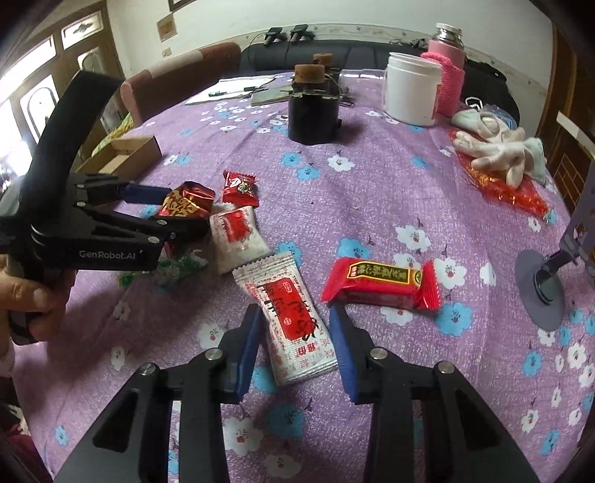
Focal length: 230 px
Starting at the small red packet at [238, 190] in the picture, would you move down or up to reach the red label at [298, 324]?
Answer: down
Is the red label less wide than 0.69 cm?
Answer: no
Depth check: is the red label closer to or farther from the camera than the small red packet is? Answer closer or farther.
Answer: closer
